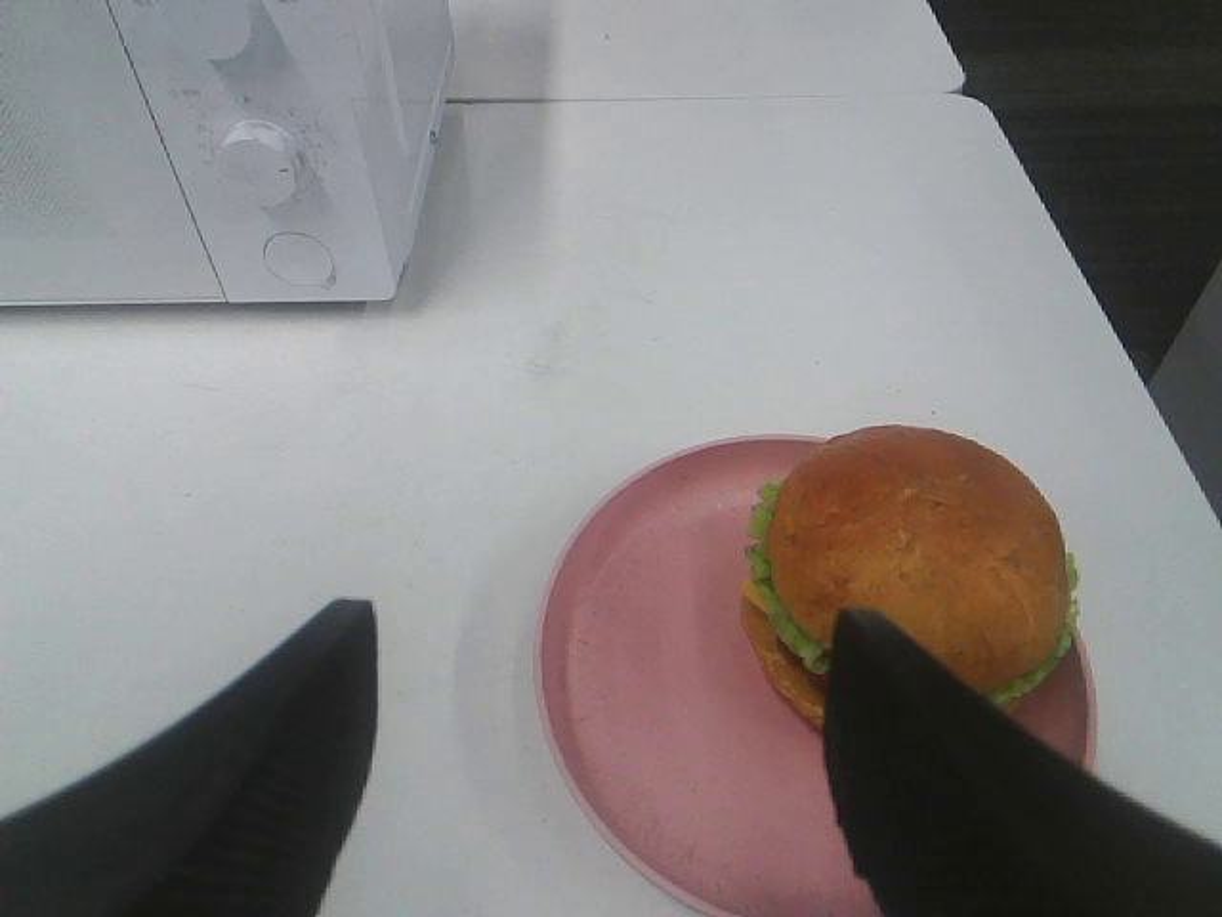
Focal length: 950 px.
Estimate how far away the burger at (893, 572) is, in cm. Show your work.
Actual size ≈ 11.4 cm
Opposite edges: (743, 588), (1071, 555)
Apparent size = √((1071 − 743)² + (588 − 555)²) = 330 px
Distance from the camera = focal length × actual size ÷ apparent size = 950 × 11.4 ÷ 330 = 32.8 cm
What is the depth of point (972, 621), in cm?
30.3
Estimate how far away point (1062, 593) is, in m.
0.316
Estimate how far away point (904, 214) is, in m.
0.601
